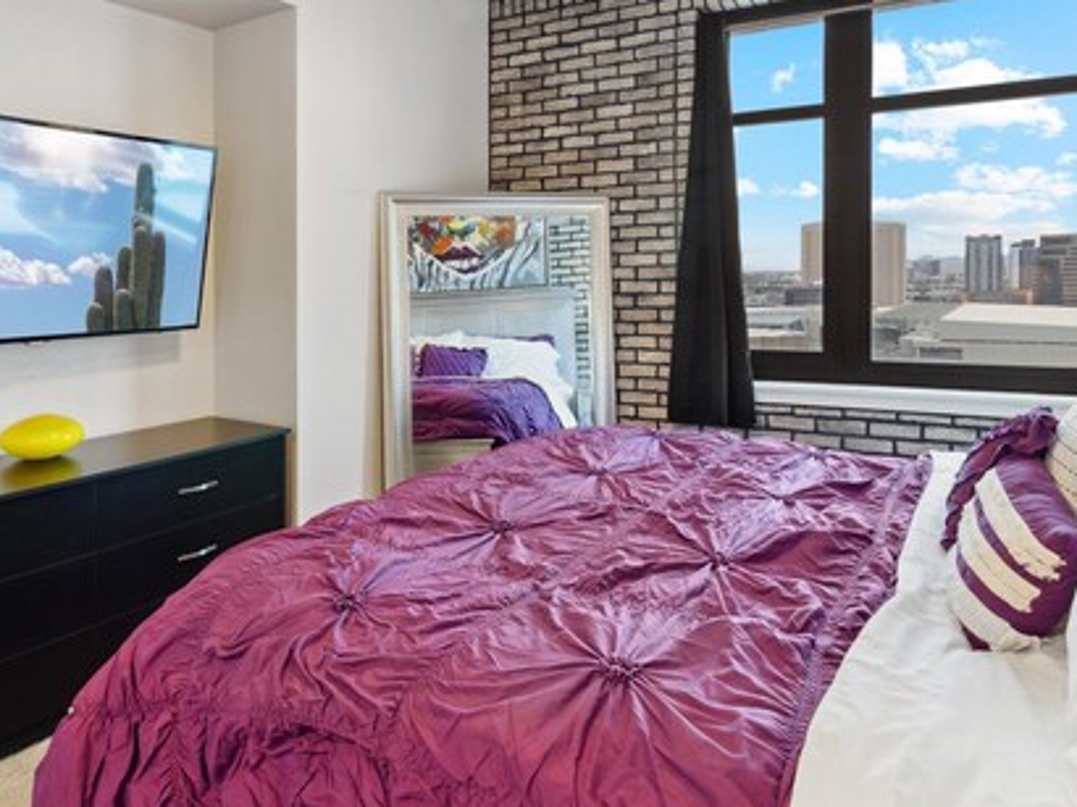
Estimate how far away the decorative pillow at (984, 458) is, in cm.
163.4
